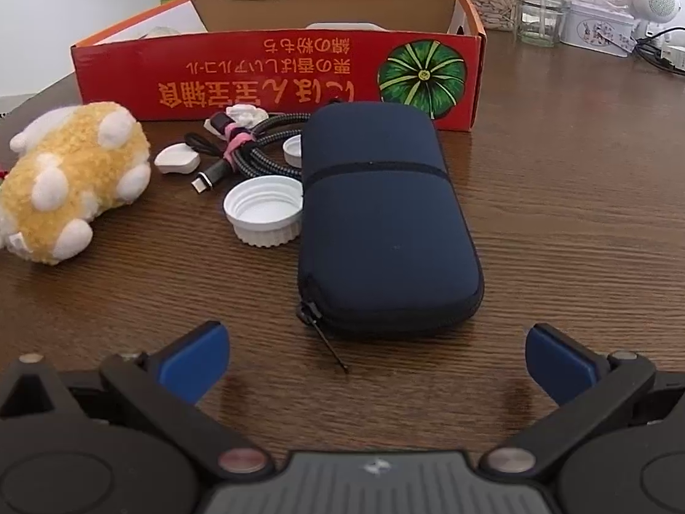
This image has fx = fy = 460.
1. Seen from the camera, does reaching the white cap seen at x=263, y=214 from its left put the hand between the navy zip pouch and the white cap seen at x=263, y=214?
no
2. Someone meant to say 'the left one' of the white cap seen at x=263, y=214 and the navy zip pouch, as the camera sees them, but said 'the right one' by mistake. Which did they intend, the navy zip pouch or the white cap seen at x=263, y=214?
the white cap
